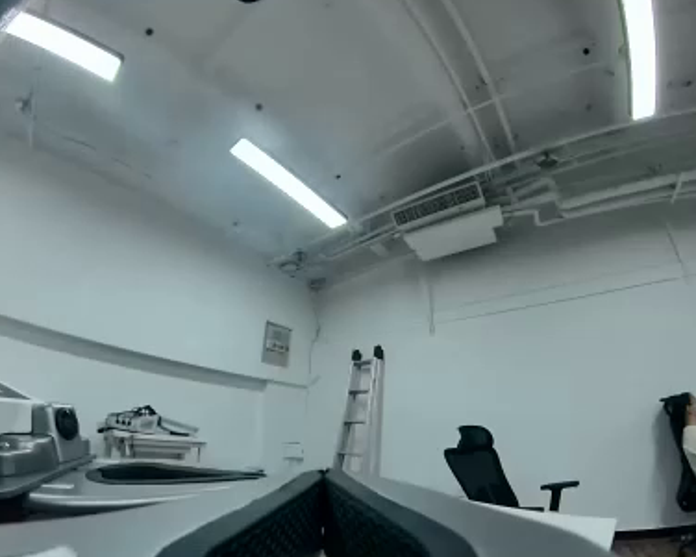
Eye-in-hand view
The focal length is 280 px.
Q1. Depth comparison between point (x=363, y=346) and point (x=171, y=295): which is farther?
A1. Point (x=363, y=346), it's more distant.

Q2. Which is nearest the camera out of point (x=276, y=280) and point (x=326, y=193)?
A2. Point (x=326, y=193).

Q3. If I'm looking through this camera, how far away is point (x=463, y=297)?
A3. Depth: 2.82 m.

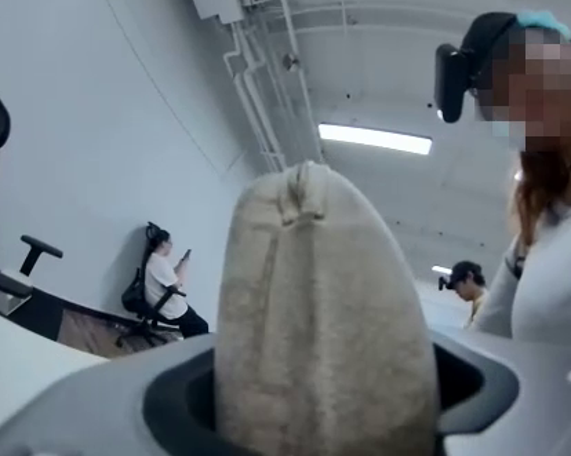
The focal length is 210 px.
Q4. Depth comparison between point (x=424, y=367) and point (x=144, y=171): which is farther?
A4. Point (x=144, y=171), it's more distant.

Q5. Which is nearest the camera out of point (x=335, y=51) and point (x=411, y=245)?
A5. Point (x=335, y=51).

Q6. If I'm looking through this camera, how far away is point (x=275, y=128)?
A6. Depth: 2.85 m.

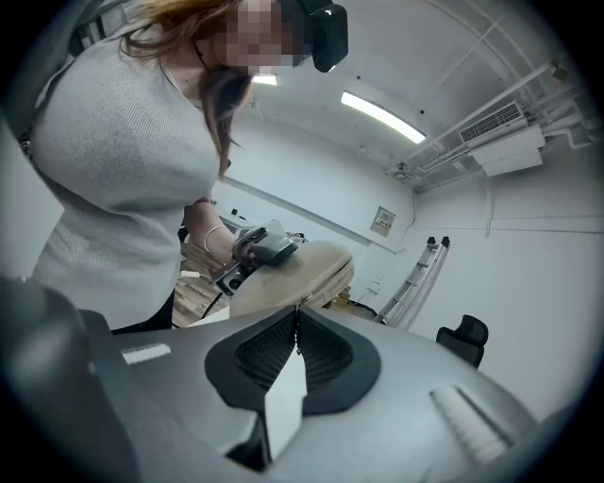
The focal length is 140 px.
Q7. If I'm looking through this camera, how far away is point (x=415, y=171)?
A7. Depth: 2.09 m.

